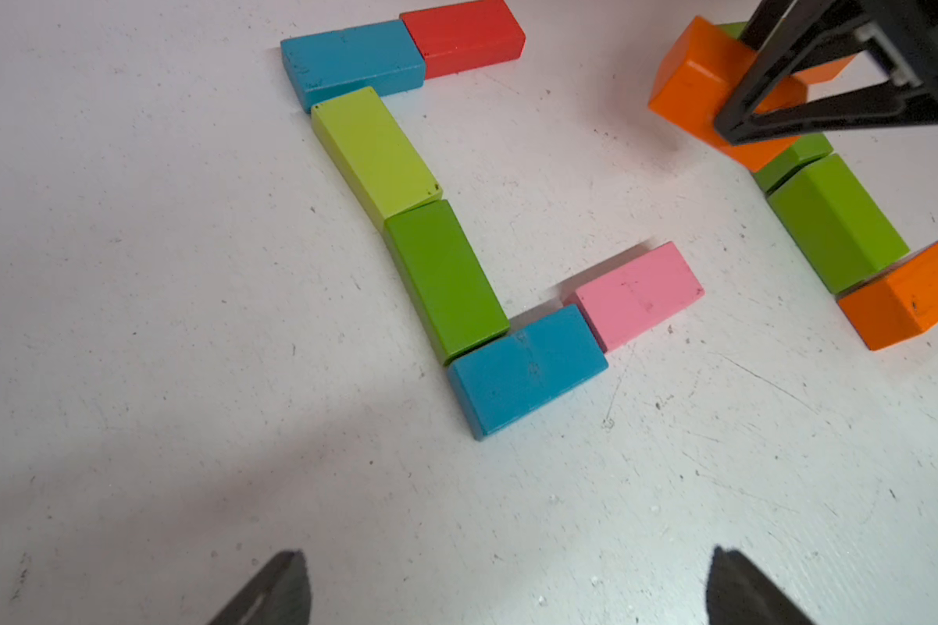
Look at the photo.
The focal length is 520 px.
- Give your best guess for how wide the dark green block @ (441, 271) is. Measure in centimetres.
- 3.0 centimetres.
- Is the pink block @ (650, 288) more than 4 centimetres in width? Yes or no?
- No.
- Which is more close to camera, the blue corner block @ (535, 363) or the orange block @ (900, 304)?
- The blue corner block.
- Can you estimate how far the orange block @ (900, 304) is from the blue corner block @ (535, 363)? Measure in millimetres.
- 188 millimetres.
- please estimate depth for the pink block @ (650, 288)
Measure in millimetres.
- 234 millimetres.
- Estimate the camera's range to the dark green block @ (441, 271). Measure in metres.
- 0.213 metres.
